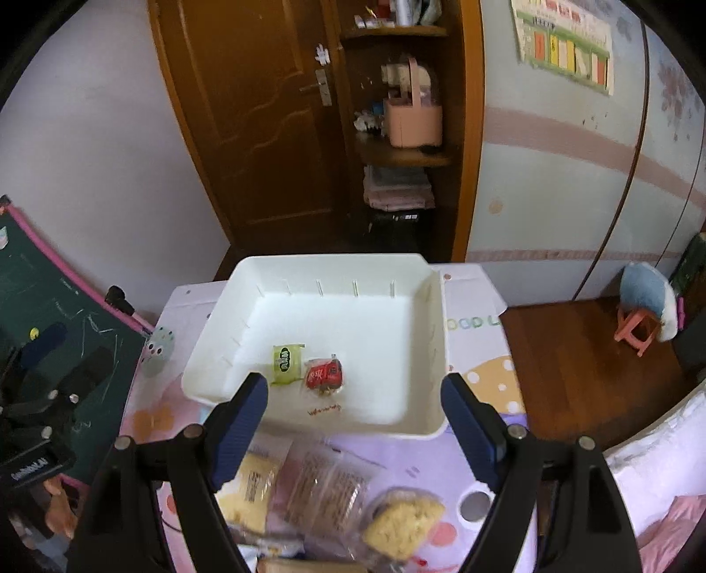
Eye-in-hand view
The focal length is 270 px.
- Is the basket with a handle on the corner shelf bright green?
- No, it's pink.
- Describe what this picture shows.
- A robot's two dark grippers reach over a table with a colourful cloth, where packaged snacks lie in front of a white bin holding two small packets, in a room with a wooden door and corner shelves.
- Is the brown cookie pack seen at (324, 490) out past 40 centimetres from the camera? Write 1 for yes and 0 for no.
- 0
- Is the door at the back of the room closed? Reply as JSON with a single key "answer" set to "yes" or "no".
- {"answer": "yes"}
